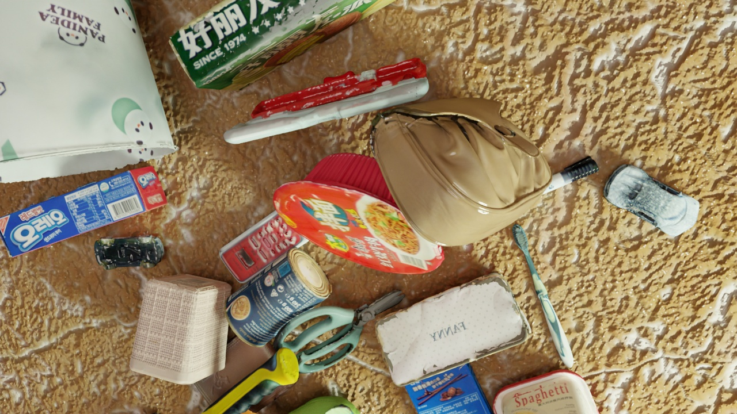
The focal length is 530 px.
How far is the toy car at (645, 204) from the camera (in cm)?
58.2
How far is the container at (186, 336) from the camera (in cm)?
65.6
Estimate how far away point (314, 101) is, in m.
0.531
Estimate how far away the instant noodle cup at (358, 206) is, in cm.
57.6
